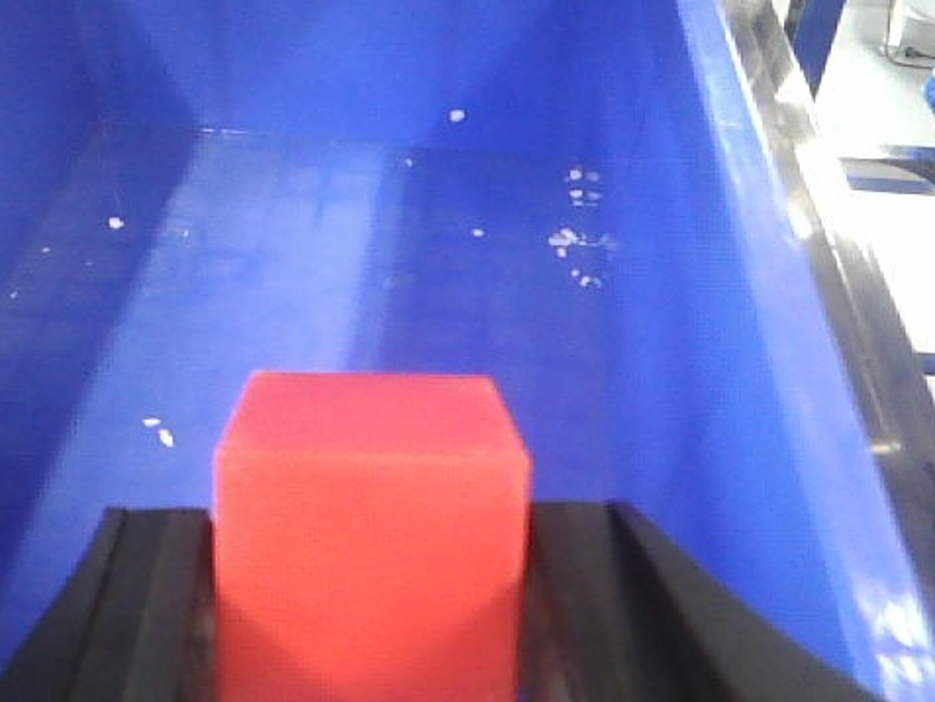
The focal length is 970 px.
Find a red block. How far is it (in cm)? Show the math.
Location: (375, 489)
Edge pixels: (213, 549), (525, 557)
Size in the image = sqrt((525 - 213)^2 + (557 - 549)^2) = 312 px
Real size: about 3.3 cm
Depth = focal length * real size / size in the image = 970 * 3.3 / 312 = 10.3 cm
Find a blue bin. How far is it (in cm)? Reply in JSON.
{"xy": [132, 140], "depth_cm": 59.9}
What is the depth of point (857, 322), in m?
0.47
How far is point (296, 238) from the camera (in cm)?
53.5
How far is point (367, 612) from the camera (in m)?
0.11
